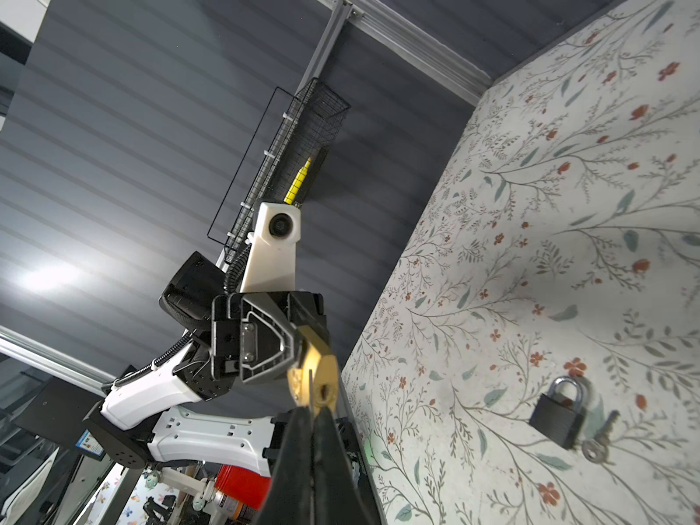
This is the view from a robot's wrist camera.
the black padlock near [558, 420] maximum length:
50 mm
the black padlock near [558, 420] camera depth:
237 mm
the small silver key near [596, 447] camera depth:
216 mm
